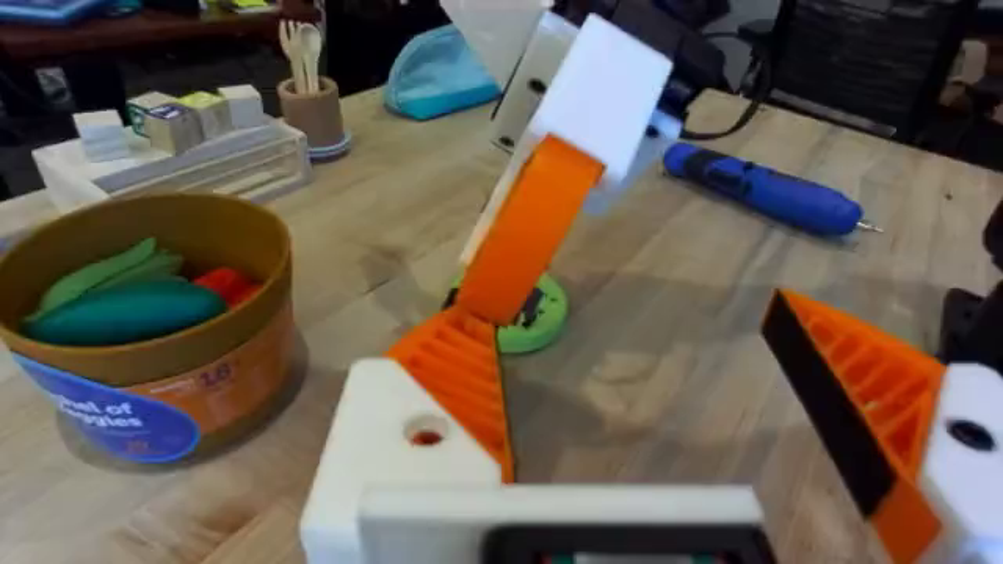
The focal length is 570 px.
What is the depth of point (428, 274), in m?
0.466
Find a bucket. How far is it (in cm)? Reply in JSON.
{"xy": [162, 398], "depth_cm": 26.7}
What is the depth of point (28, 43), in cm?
110.0
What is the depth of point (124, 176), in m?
0.447
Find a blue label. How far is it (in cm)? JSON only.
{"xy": [133, 425], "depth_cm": 27.5}
